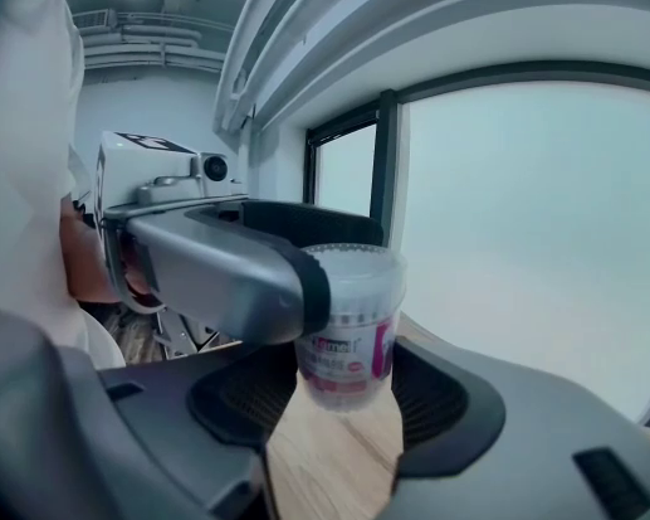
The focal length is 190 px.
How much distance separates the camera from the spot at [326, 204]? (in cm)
~162.7 centimetres

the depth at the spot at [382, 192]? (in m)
~0.976 metres

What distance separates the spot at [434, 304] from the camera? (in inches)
~35.9 inches

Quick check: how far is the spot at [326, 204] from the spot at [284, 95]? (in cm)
~102.9 centimetres

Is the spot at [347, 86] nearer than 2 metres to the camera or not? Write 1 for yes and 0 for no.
1

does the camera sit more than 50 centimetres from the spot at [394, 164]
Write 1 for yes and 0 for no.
1

